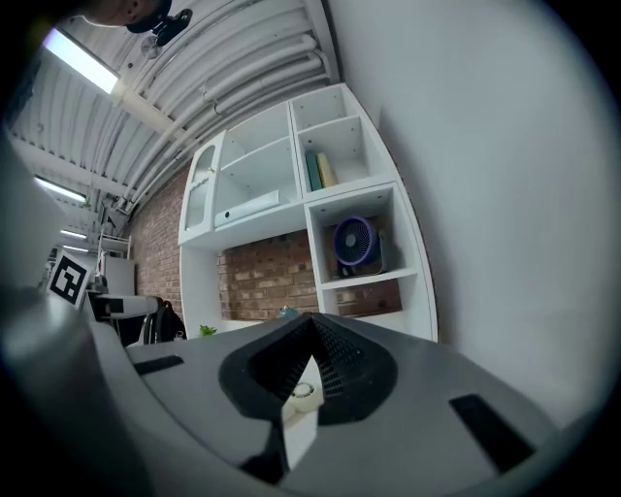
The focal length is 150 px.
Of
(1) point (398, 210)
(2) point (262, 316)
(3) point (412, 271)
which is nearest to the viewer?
(3) point (412, 271)

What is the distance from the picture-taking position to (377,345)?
0.06 meters

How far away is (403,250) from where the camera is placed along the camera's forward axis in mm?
414

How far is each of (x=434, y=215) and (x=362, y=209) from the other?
1.103 ft

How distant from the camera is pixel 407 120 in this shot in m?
0.47

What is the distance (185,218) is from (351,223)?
82.5cm

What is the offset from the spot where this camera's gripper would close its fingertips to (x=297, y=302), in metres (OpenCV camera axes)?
(-0.072, 0.264, 0.631)

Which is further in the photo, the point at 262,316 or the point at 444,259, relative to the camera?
the point at 262,316

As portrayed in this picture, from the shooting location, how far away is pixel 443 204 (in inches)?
17.01

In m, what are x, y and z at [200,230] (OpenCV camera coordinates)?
(-0.504, -0.053, 0.566)

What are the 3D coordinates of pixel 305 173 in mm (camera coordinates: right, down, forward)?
(-26, -245, 492)

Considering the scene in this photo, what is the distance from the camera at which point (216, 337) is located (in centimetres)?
6.3

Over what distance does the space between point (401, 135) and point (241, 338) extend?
90.9 cm

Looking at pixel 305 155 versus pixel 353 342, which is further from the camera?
pixel 305 155

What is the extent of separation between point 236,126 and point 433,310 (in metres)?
1.23

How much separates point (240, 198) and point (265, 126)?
46.6 centimetres

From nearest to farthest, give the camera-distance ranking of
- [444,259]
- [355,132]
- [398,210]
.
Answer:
[398,210] → [444,259] → [355,132]

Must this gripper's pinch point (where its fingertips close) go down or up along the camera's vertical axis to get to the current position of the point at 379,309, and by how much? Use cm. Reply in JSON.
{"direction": "down", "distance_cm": 26.0}

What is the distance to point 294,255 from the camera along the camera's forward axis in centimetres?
78.7

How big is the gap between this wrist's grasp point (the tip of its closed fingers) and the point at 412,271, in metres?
0.35

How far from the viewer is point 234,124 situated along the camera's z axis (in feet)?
4.00

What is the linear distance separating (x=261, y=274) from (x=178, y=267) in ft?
3.26

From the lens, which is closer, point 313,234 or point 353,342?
point 353,342

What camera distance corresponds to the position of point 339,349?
7.4cm

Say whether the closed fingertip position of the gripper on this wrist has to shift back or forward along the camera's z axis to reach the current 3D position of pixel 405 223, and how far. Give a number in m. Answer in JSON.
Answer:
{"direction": "forward", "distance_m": 0.261}

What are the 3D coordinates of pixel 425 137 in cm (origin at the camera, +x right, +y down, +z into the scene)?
(43.3, -40.2, 40.6)

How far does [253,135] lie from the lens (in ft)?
2.51
